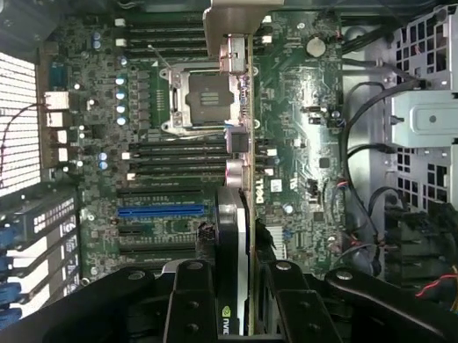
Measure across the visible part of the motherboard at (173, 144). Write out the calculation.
True size ≈ 29.9 cm
Opposite edges: (48, 146), (336, 142)
Apparent size = sqrt((336 - 48)^2 + (146 - 142)^2) = 288 px
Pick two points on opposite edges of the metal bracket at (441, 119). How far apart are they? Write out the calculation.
True size ≈ 4.7 cm
Opposite edges: (441, 91), (441, 146)
Apparent size = 146 - 91 = 55 px
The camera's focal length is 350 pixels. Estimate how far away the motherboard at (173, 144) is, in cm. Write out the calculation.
Distance = focal length * true size / apparent size = 350 * 29.9 / 288 = 36.3 cm
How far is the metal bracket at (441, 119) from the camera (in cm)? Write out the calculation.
Distance = focal length * true size / apparent size = 350 * 4.7 / 55 = 29.9 cm
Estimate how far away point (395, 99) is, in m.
0.290
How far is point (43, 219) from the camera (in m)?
0.286
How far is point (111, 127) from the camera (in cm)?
36.3
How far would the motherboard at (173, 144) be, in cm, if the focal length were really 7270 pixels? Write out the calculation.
Distance = focal length * true size / apparent size = 7270 * 29.9 / 288 = 754.8 cm
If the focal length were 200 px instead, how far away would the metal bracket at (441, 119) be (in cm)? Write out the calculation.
Distance = focal length * true size / apparent size = 200 * 4.7 / 55 = 17.1 cm
